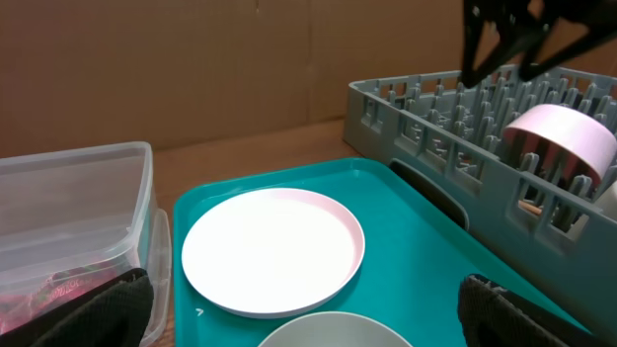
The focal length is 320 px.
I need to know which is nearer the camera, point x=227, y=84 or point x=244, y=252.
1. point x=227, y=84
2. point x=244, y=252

2

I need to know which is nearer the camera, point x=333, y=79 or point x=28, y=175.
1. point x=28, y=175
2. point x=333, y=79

1

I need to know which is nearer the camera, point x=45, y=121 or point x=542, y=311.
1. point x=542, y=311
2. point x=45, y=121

1

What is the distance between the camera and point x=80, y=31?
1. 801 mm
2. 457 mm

2

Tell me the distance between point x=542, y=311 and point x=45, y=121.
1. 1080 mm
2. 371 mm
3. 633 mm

3

